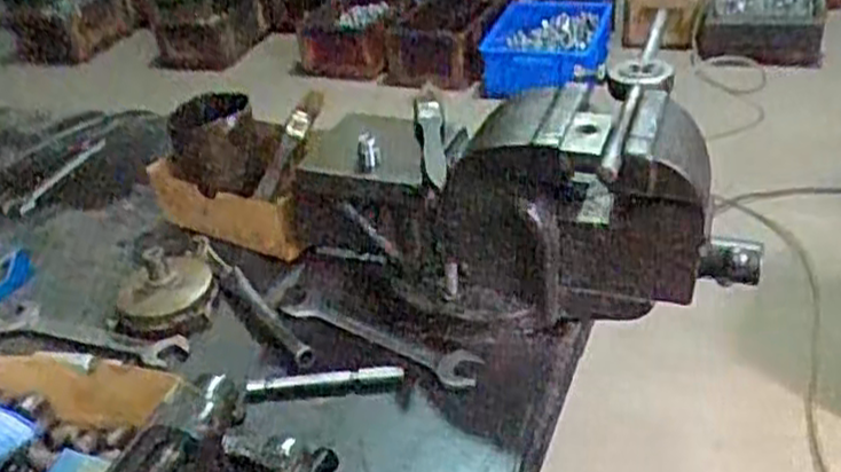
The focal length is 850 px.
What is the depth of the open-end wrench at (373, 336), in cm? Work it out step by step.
Edges: (279, 306), (475, 381)
Actual size across the line of sight ≈ 15.3 cm
Size in the image = √((475 - 279)² + (381 - 306)²) = 210 px
Distance from the camera = focal length × actual size / size in the image = 850 × 15.3 / 210 = 61.9 cm
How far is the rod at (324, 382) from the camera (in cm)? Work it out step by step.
Edges: (244, 393), (404, 377)
Actual size across the line of sight ≈ 11.0 cm
Size in the image = √((404 - 244)² + (393 - 377)²) = 161 px
Distance from the camera = focal length × actual size / size in the image = 850 × 11.0 / 161 = 58.1 cm
